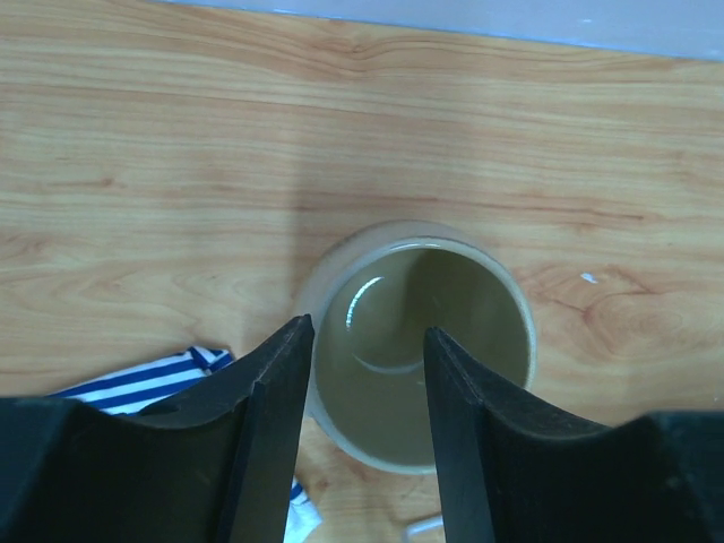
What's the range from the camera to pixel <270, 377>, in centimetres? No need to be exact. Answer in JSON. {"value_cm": 9}
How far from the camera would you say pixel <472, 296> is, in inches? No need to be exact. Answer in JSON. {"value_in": 8}
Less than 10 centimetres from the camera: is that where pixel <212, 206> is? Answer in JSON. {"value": false}
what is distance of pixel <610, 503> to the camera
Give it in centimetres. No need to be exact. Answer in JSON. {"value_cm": 4}
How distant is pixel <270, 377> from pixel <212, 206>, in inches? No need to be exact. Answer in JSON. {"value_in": 6}
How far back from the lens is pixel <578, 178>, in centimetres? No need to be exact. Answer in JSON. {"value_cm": 25}
